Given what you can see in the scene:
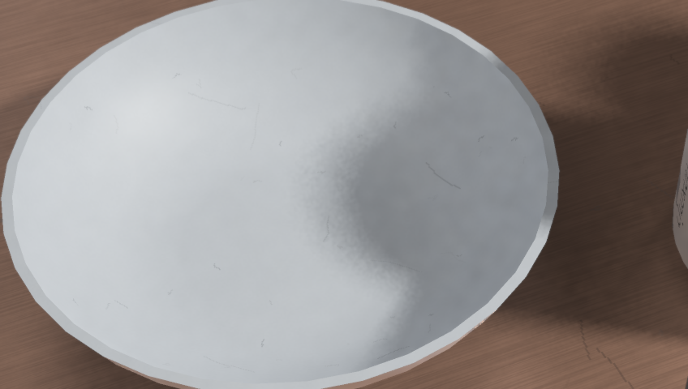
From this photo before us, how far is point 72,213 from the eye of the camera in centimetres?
42.6

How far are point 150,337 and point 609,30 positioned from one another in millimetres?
197

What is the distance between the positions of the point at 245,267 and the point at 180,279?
1.9cm

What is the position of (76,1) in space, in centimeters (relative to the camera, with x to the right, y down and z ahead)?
(-9.5, -6.9, 52.1)

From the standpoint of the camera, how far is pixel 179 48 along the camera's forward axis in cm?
45.9

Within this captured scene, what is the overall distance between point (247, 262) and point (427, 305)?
0.056 metres

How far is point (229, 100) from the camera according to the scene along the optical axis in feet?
1.520

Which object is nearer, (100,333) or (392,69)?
(100,333)

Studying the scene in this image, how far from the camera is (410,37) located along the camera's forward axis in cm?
45.5

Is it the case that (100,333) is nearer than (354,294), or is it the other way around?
(100,333)

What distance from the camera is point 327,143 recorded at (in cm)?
46.0

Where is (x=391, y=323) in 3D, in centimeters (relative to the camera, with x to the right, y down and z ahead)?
(1.3, 3.6, 40.9)

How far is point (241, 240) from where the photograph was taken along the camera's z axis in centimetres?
43.4

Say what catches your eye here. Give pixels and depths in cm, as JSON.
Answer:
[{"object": "bowl", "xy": [280, 194], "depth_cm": 44.7}]

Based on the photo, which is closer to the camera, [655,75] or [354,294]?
[354,294]

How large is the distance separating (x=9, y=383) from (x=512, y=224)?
146 millimetres

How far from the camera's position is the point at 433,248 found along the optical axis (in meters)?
0.428

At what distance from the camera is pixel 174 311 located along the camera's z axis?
417 mm
